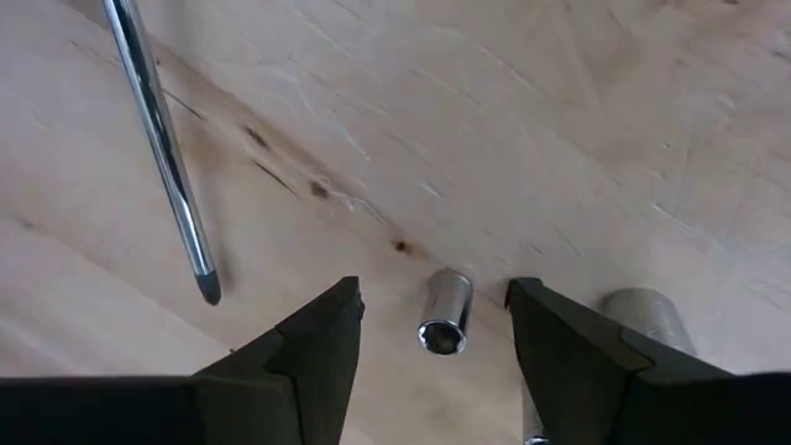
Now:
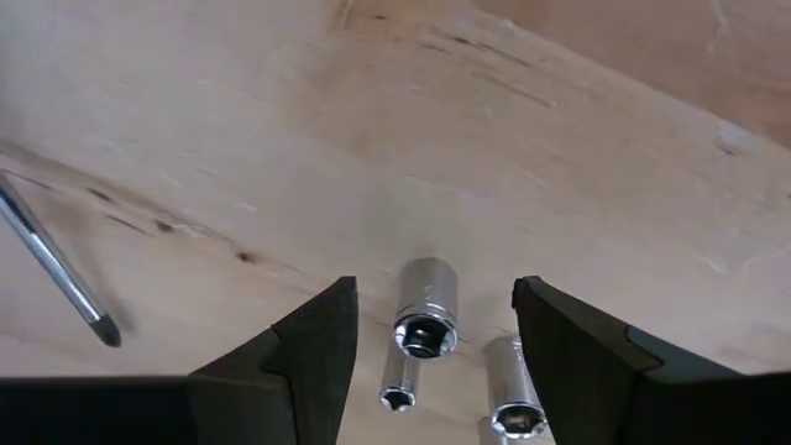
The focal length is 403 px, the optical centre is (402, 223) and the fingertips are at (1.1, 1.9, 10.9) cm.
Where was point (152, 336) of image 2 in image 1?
[250, 299]
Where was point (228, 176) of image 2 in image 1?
[424, 150]
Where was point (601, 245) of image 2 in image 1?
out of view
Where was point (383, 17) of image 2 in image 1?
[738, 3]
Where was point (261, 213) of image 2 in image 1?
[445, 202]
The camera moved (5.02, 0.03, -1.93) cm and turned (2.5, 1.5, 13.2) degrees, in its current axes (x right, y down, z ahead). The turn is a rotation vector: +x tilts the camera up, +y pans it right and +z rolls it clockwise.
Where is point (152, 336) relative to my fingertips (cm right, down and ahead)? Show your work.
Match in image 1: (250, 299)
Lens distortion: small
Corrected for the turn = (250, 299) rotated by (-2.5, -1.5, -13.2) degrees = (260, 353)
Shift in x = 260 − 152 = 108 px
Pixels from centre = 260 − 402 = -142 px
Depth = (focal length × move right − pixels from centre × move ahead) / shift = (403 × 5.02 − (-142) × (-1.93)) / 108 = (2023.06 − 274.06) / 108 = 1749 / 108 = 16.2 cm
Right of the camera ≈ -10.2 cm
Down from the camera ≈ 4.6 cm
From the fingertips = (right, down, depth) − fingertips = (-10.2, 4.6, 16.2) − (1.1, 1.9, 10.9) = (-11.3, 2.7, 5.3) cm
If I closed now, would that point be between the fingertips? no
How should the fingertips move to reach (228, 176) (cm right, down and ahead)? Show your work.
Match in image 1: (424, 150)
Lens distortion: small
Corrected for the turn = (424, 150) rotated by (-2.5, -1.5, -13.2) degrees = (398, 166)
Shift in x = 398 − 228 = 170 px
Pixels from centre = 398 − 402 = -4 px
Depth = (focal length × move right − pixels from centre × move ahead) / shift = (403 × 5.02 − (-4) × (-1.93)) / 170 = (2023.06 − 7.72) / 170 = 2015.34 / 170 = 11.9 cm
Right of the camera = (x − centre x) × depth / focal length = (228 − 402) × 11.9 / 403 = -5.1 cm
Down from the camera = (y − centre y) × depth / focal length = (176 − 223) × 11.9 / 403 = -1.4 cm
From the fingertips = (right, down, depth) − fingertips = (-5.1, -1.4, 11.9) − (1.1, 1.9, 10.9) = (-6.2, -3.3, 1.0) cm
If I closed now, would that point be between the fingertips? no
